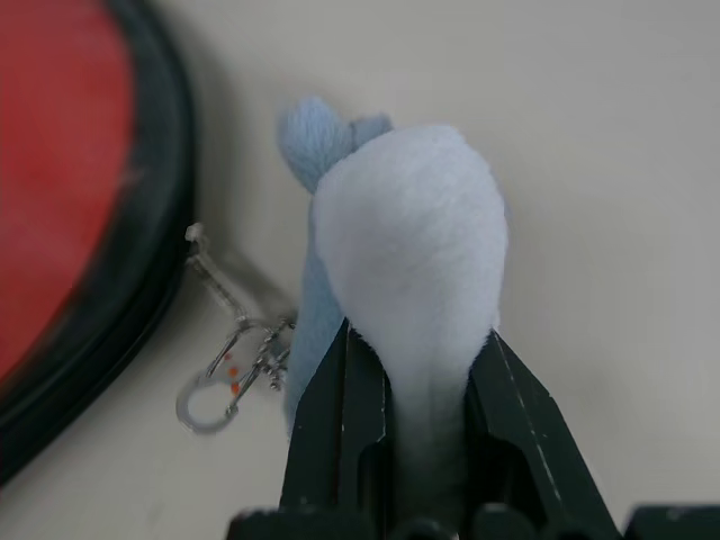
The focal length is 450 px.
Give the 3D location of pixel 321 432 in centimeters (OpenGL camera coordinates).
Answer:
(-0.5, -2.2, -6.1)

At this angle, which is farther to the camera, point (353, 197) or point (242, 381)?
point (242, 381)

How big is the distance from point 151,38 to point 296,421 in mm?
156

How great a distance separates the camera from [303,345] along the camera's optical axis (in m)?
0.100

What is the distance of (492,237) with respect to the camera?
72 mm

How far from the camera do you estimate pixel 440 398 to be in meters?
0.066

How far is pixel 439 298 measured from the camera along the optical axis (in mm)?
65

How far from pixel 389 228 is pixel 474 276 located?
0.015m

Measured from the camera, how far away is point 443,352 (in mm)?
66

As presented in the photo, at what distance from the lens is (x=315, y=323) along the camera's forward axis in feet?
0.322

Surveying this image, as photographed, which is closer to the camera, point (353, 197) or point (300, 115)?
point (353, 197)

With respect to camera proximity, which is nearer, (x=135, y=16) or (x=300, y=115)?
(x=300, y=115)

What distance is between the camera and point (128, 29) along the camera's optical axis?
0.513 feet

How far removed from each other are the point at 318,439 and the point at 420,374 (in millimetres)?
17

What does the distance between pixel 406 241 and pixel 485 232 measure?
0.55 inches

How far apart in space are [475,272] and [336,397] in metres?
0.028

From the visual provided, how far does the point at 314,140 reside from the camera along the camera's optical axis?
10.2 cm

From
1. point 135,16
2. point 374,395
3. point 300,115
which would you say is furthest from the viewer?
point 135,16

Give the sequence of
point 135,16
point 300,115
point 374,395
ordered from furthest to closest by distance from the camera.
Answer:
point 135,16 → point 300,115 → point 374,395

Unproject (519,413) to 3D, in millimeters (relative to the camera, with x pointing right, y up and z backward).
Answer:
(23, -20, -62)

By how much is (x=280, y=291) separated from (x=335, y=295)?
7.7cm

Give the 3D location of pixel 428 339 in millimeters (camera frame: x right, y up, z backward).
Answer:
(11, -10, -65)

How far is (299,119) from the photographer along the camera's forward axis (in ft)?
0.338
